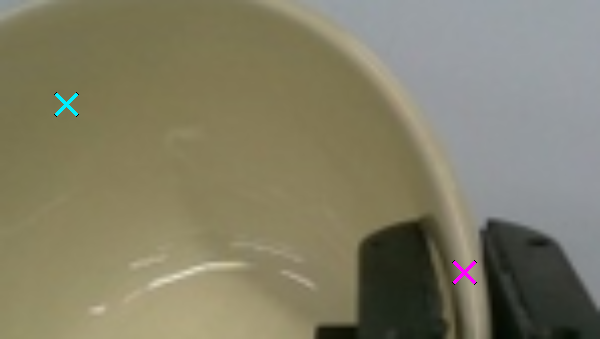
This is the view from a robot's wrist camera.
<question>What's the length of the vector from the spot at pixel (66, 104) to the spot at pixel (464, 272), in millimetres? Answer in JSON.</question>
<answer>{"result_mm": 118}</answer>
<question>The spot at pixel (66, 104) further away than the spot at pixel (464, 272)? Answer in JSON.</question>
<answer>{"result": true}</answer>
